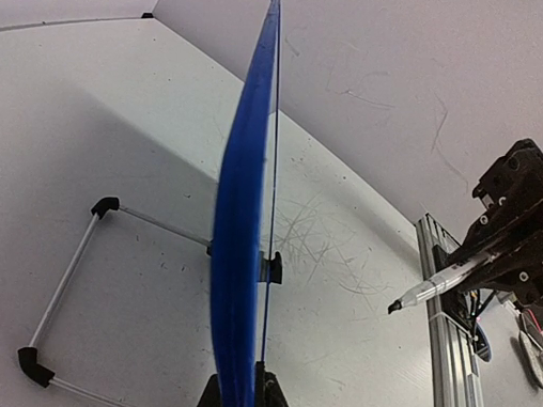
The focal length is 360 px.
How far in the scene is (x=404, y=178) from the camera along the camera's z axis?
2.392ft

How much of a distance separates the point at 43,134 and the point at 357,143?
1.920ft

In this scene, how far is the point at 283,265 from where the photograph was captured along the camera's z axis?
373 mm

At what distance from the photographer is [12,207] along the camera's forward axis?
221 mm

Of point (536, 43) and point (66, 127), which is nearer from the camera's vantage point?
point (66, 127)

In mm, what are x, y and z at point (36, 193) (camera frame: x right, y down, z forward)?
(-183, -7, 243)

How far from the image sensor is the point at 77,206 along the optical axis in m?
0.26

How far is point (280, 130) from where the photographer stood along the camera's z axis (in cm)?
62.2

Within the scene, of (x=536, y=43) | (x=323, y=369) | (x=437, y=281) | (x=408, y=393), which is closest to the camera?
(x=437, y=281)

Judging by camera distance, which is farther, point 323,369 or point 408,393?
point 408,393

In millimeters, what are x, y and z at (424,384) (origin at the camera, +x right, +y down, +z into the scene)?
(186, 214, 374)

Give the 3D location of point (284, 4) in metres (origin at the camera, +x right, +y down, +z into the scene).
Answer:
(0.031, -0.390, 0.644)

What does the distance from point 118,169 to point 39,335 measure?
0.18 metres

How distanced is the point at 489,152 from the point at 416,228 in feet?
0.73

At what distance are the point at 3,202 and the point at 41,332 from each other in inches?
4.18

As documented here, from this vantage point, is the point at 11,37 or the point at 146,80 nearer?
the point at 11,37

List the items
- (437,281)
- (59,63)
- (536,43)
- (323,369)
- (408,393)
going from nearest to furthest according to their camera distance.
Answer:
(437,281) → (323,369) → (408,393) → (59,63) → (536,43)

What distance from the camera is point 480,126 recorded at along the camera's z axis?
642 millimetres

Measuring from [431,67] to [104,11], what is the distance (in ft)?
2.06

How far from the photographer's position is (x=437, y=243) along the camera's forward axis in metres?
0.68

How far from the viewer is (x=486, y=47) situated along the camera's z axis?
1.882 feet

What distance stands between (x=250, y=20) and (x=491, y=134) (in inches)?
21.22

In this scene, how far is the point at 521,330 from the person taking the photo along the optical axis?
29.22 inches
